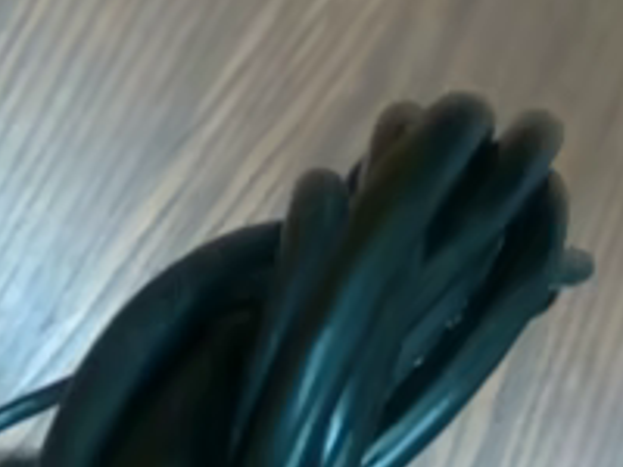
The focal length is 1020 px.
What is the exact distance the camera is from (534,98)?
50.2cm

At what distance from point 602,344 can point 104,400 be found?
0.435 meters

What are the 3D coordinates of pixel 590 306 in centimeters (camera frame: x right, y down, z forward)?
(12.5, 3.4, 48.7)

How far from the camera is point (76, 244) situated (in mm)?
424

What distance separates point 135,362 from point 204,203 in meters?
0.367

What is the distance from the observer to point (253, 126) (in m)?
0.458

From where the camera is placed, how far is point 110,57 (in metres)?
0.446

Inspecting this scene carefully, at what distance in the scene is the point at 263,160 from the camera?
1.497ft

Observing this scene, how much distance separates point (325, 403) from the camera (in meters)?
0.076

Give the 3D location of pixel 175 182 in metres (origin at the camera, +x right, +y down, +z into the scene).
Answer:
(-0.060, -0.022, 0.442)

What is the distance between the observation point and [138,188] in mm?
437

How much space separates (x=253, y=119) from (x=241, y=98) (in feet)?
0.037

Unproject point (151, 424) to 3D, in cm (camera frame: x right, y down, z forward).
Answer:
(-1.2, 1.5, 7.6)

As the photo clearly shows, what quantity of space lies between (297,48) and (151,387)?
405 mm

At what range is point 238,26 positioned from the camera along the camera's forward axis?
0.467 m

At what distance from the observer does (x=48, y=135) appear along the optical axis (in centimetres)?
43.0
